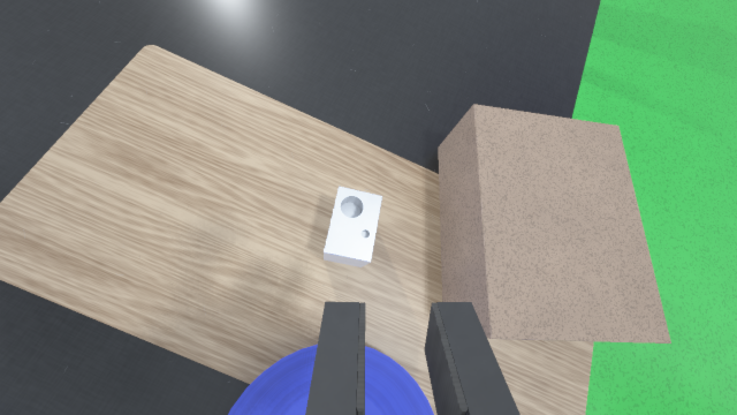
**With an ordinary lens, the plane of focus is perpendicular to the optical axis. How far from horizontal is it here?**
About 18°

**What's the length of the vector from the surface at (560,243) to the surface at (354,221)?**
About 19 centimeters

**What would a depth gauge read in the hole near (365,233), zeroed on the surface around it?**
About 1 centimeter

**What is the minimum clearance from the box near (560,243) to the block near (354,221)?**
About 9 centimeters

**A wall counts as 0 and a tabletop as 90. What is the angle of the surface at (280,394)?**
About 65°

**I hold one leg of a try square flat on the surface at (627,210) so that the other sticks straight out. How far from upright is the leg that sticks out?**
About 0°

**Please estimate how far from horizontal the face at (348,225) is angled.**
About 0°

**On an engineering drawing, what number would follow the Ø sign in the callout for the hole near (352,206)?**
About 2 centimeters

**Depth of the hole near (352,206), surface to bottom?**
About 2 centimeters

